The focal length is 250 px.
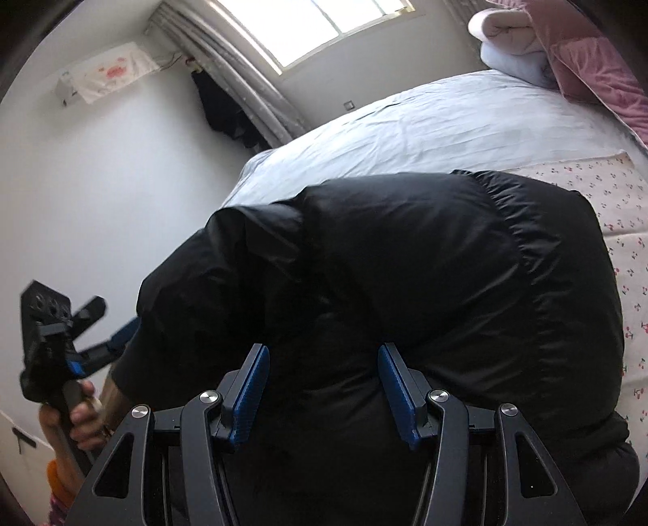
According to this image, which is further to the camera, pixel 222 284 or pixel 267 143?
pixel 267 143

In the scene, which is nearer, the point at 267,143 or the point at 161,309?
the point at 161,309

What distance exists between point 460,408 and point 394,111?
1004 mm

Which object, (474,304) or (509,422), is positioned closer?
(509,422)

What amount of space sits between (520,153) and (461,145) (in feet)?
0.479

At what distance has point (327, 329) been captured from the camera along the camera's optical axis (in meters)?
0.138

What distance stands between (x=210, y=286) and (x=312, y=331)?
0.218ft

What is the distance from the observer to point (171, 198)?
4.935ft

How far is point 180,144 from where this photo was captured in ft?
5.127

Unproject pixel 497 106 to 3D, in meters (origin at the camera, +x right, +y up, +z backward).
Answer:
(0.498, 0.511, -0.460)

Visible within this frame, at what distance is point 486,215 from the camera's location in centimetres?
12.8

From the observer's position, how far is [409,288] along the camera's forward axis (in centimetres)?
12.6

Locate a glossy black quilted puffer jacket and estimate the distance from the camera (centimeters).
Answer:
[405,259], 13.0 centimeters

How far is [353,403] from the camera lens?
0.117 meters

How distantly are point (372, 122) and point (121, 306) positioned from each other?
1634mm

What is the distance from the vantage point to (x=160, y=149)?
4.638ft

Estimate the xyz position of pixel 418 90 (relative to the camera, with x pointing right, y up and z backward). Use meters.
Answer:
(0.415, 0.861, -0.825)

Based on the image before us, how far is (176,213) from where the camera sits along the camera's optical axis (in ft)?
5.048

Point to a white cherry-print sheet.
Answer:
(632, 242)
